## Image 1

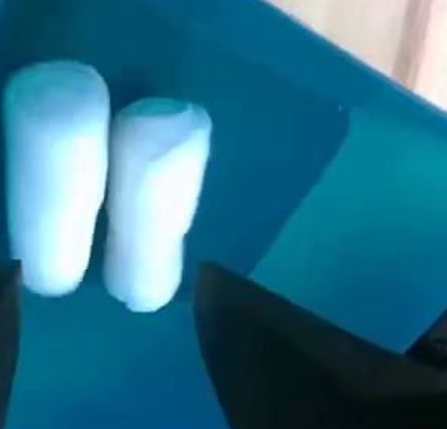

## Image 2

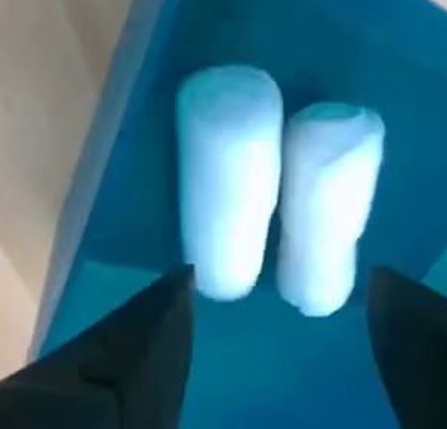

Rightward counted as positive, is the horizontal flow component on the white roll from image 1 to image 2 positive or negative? positive
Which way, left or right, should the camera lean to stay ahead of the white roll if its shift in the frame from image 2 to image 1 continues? left
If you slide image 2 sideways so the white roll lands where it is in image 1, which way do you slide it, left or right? left
